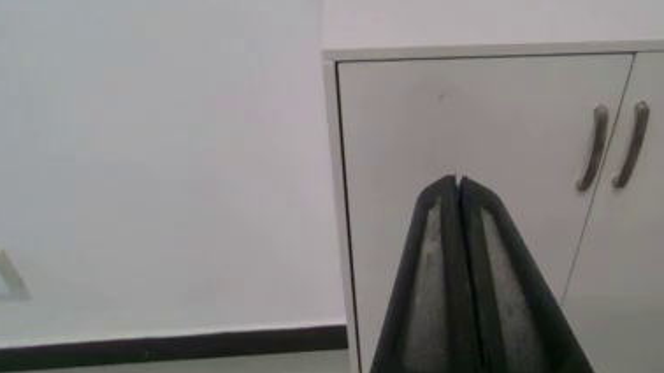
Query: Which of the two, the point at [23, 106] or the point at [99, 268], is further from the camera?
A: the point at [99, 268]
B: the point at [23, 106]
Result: A
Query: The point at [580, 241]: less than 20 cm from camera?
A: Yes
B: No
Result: B
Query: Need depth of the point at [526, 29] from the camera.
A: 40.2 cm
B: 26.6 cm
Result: A
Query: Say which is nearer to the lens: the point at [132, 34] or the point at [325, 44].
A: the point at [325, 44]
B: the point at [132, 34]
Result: A
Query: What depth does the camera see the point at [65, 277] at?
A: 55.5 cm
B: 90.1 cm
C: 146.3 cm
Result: B
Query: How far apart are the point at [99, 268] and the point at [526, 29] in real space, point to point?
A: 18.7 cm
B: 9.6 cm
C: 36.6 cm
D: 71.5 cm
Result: D
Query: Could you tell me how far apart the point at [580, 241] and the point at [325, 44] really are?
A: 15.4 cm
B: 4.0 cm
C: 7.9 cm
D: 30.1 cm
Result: D
